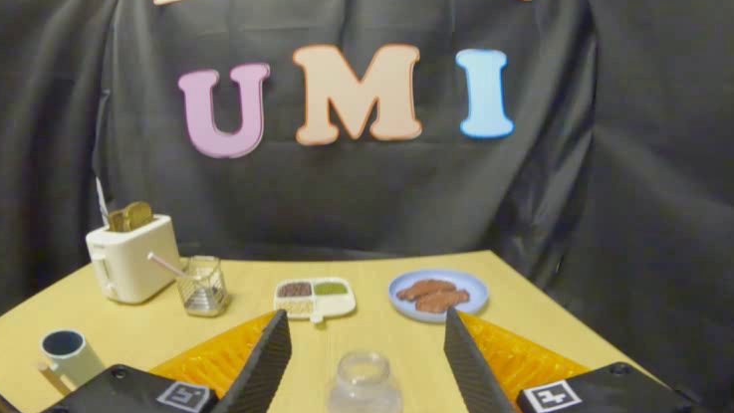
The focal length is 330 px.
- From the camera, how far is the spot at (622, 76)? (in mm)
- about 625 millimeters
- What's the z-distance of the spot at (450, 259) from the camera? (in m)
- about 0.748 meters
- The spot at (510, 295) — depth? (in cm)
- about 55.4 centimeters
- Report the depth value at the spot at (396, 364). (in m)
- about 0.404 meters
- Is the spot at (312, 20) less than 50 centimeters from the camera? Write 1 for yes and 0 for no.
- 0
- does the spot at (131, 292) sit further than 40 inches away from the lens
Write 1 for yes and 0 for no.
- 0
